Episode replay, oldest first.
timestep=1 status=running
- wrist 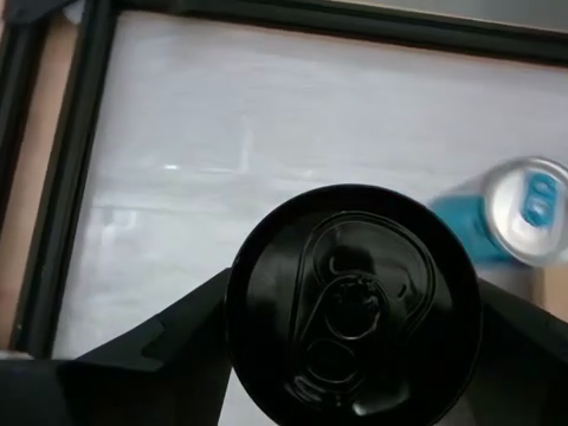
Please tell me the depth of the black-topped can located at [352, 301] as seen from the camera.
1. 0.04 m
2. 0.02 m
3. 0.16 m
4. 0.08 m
4
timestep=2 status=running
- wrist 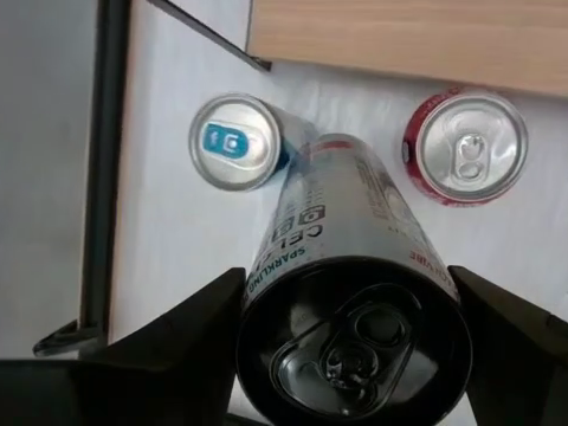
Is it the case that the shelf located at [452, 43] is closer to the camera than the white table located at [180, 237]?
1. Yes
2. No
1
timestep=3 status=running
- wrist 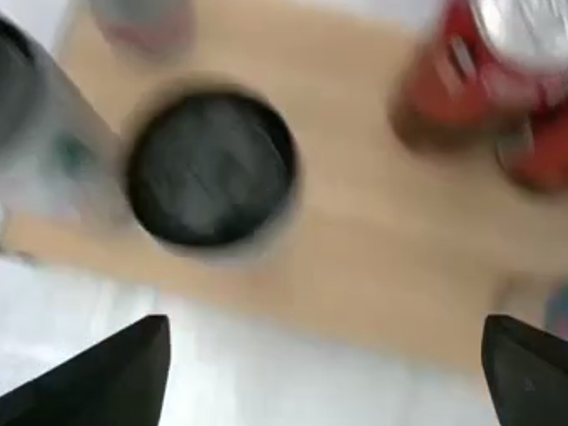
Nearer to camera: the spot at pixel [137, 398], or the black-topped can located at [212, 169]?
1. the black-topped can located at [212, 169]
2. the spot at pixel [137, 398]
2
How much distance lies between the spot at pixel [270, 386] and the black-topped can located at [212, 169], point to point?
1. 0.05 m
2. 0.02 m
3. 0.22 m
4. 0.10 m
3
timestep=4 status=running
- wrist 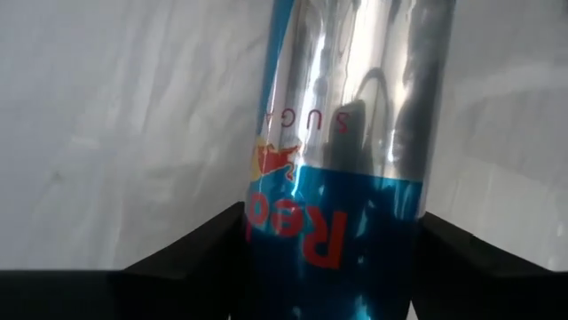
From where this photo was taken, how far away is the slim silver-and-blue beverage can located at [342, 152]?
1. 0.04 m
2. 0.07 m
2
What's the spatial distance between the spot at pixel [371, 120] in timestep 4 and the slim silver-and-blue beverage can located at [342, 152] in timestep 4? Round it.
0.01 m
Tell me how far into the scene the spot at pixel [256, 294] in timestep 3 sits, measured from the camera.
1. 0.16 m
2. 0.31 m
2
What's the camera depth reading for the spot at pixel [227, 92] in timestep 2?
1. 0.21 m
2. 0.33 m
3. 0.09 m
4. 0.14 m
2
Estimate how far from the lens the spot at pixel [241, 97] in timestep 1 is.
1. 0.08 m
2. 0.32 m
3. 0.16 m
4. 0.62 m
2
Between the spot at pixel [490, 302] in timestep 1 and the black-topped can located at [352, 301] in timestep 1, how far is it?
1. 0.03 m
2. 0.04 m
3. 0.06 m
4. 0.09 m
1
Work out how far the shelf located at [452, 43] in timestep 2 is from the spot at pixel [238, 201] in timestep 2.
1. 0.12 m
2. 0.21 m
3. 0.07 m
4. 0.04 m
2
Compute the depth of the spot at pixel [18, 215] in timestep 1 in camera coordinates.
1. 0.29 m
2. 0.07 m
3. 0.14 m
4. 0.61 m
1
